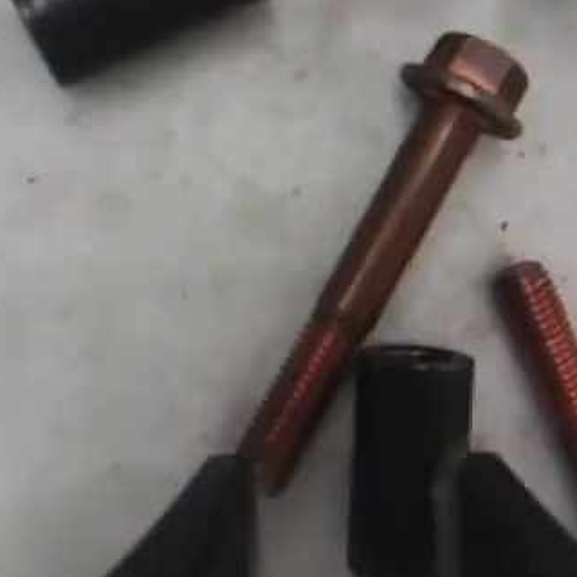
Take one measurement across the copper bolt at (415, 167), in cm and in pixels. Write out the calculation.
Real span ≈ 6.0 cm
Opposite edges: (270, 387), (497, 46)
Span in the image = sqrt((497 - 270)^2 + (387 - 46)^2) = 410 px
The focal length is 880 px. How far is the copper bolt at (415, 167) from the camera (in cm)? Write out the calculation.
Distance from the camera = focal length * real span / span in the image = 880 * 6.0 / 410 = 12.9 cm
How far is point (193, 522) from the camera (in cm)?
9.6
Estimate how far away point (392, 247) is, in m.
0.131
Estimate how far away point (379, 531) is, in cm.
13.1
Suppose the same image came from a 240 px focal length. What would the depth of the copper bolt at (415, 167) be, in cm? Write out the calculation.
Distance from the camera = focal length * real span / span in the image = 240 * 6.0 / 410 = 3.5 cm
